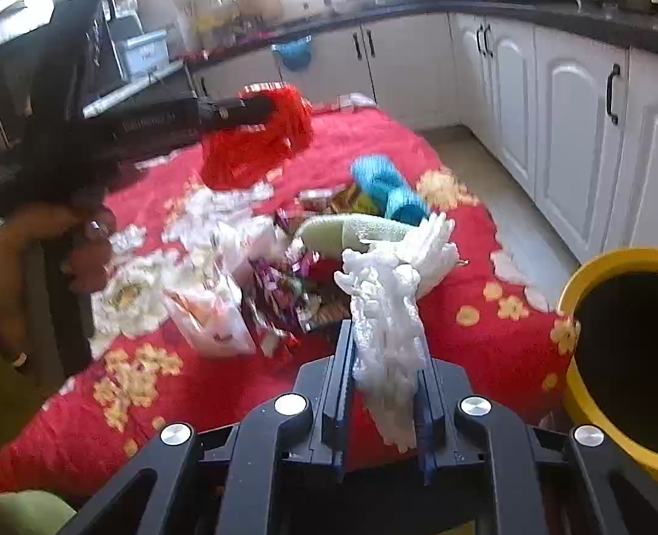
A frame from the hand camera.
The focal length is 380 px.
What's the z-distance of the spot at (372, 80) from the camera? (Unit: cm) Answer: 159.9
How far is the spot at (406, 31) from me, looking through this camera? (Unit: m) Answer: 1.440
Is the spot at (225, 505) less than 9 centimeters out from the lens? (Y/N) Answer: Y
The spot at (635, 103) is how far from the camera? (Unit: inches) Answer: 17.9
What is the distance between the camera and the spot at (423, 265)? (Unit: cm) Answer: 15.5
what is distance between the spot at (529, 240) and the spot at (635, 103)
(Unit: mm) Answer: 679
